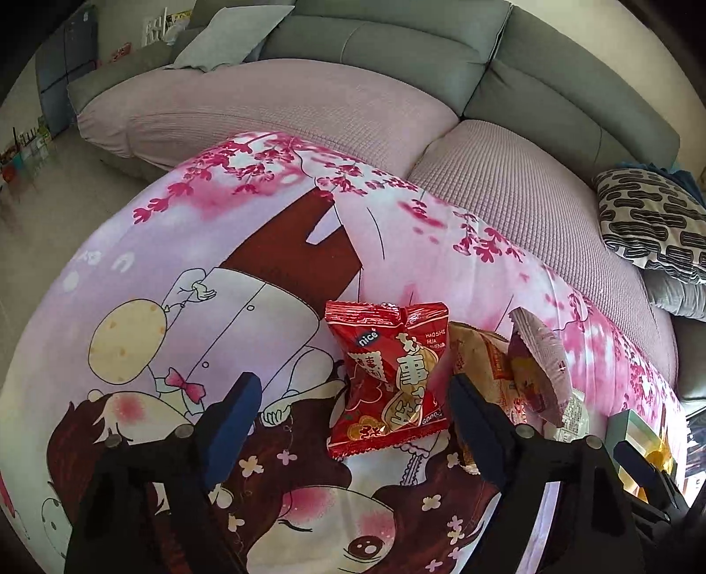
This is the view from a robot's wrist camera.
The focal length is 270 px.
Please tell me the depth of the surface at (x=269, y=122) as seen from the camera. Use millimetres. Approx. 339 millimeters.
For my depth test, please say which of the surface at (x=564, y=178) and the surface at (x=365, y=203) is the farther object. The surface at (x=564, y=178).
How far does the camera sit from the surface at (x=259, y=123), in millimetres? Approx. 338 millimeters.
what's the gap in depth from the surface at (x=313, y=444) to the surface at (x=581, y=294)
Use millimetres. Approx. 115 millimeters.
